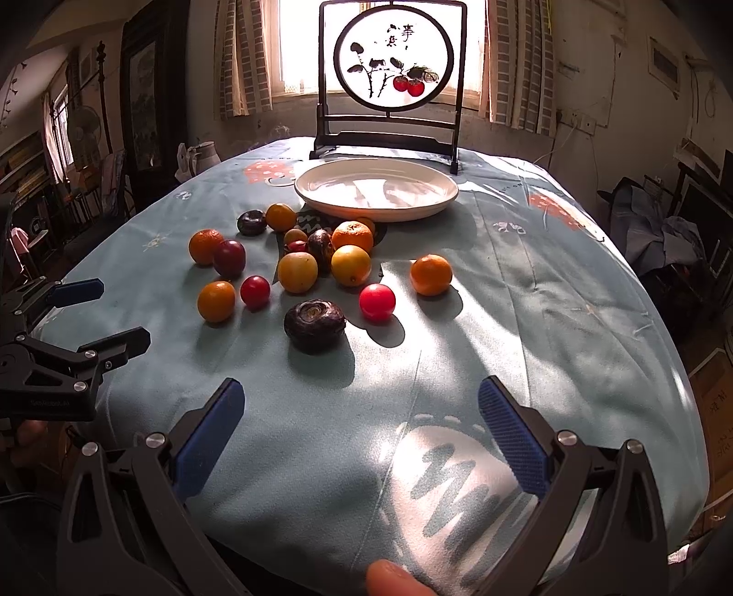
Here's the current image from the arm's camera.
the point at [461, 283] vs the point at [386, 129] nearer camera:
the point at [461, 283]
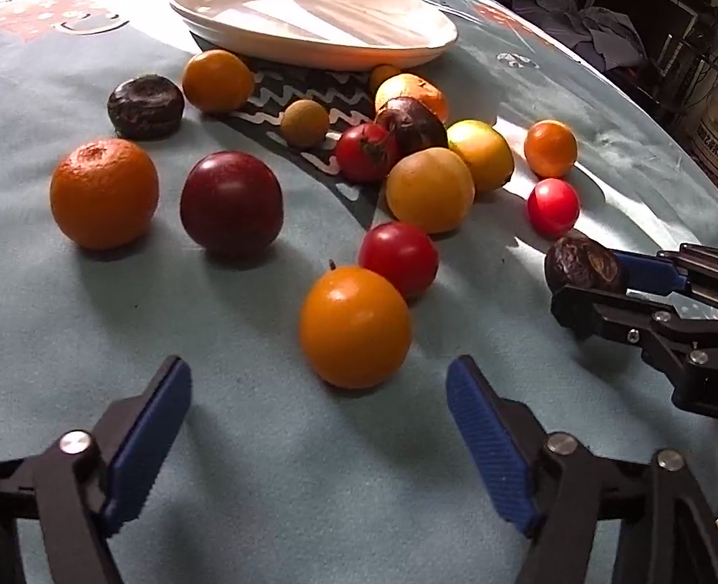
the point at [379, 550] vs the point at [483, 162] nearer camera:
the point at [379, 550]
